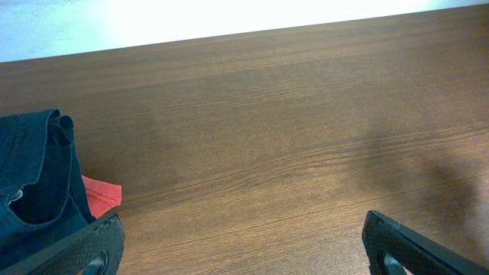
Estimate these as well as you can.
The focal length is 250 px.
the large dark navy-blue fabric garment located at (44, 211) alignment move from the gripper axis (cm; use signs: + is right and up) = -19.8, -10.0
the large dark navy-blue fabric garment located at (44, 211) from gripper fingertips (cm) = 24.9
